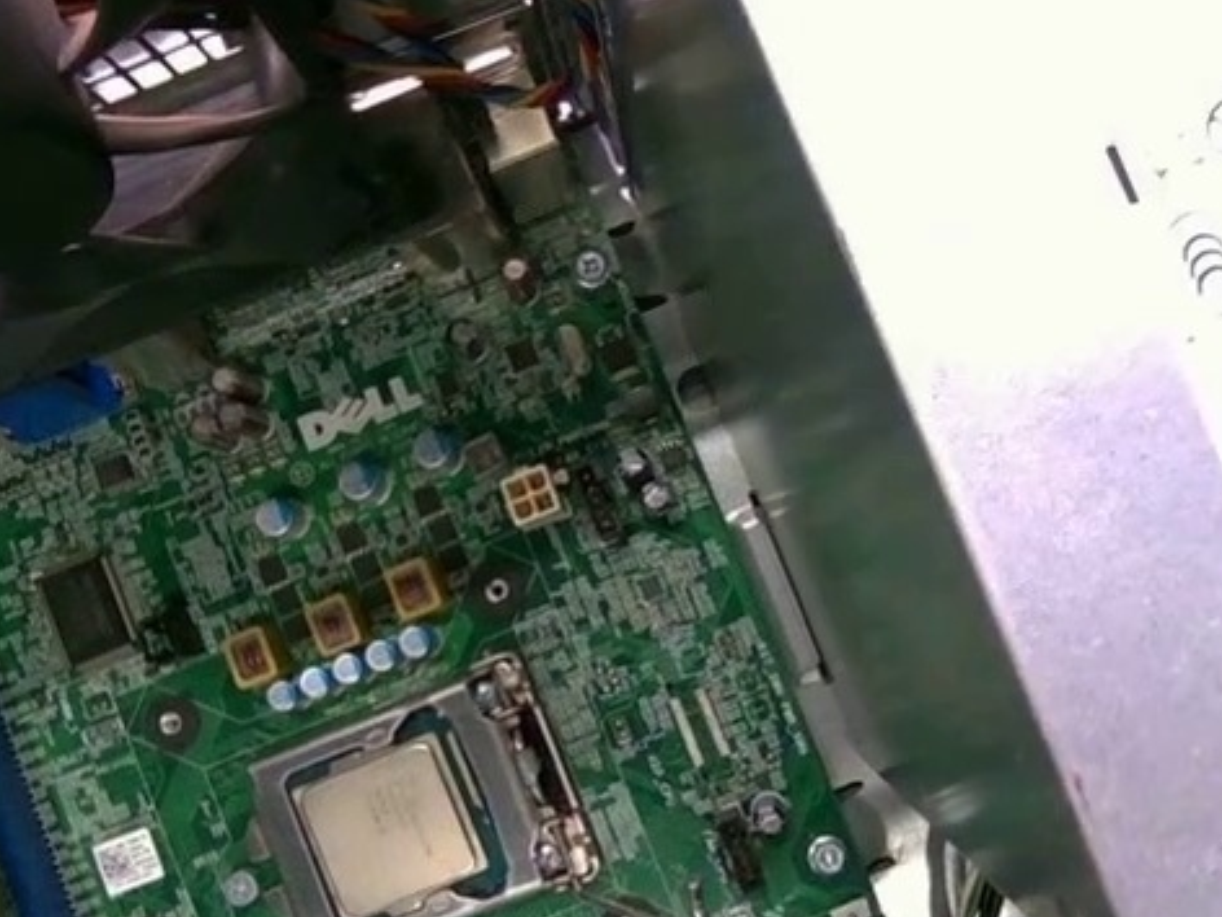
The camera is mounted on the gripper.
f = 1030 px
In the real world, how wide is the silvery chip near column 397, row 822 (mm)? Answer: Looks like 32 mm.
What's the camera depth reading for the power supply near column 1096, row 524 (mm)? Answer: Around 73 mm.
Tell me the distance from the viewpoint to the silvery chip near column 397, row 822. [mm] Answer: About 210 mm from the camera.
